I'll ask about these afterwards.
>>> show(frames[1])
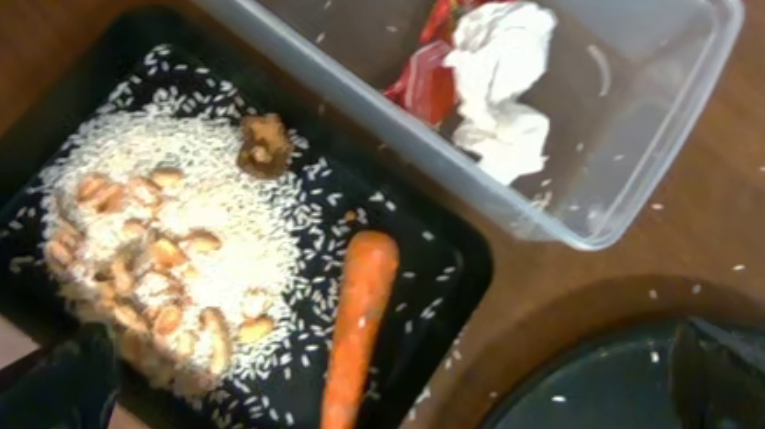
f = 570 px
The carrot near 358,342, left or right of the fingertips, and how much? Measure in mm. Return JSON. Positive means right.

{"right_mm": -23}

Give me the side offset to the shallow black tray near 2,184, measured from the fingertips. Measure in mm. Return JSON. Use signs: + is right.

{"right_mm": -233}

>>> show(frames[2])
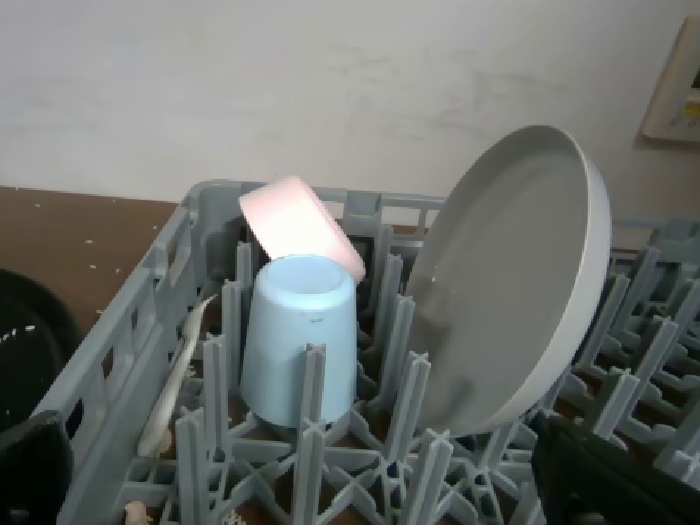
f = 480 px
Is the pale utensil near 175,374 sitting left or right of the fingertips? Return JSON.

{"estimate": "left"}

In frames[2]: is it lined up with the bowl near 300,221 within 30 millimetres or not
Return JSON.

{"estimate": false}

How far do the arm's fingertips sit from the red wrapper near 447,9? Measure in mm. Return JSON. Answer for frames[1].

{"estimate_mm": 332}

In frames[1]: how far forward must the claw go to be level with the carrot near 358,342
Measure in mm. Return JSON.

{"estimate_mm": 174}

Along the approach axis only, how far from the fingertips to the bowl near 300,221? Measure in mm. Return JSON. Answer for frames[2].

{"estimate_mm": 245}

